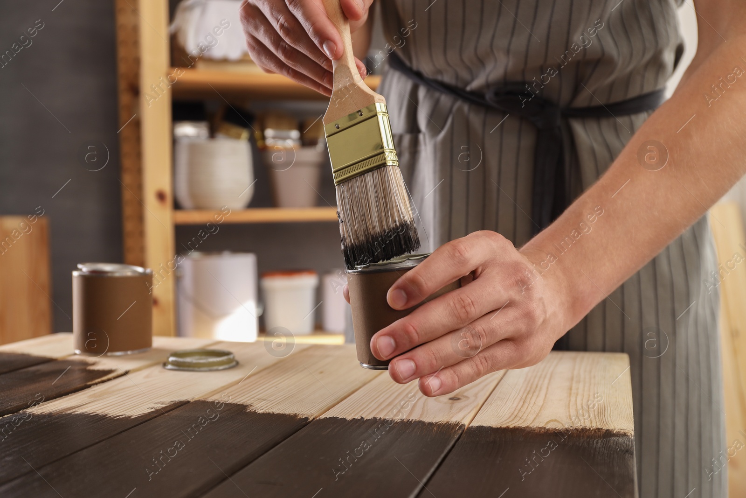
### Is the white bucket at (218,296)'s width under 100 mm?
no

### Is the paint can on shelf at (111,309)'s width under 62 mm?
no

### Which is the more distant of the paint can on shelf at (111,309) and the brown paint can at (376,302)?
The paint can on shelf is the more distant one.

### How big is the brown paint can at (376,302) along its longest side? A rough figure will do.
around 102 mm

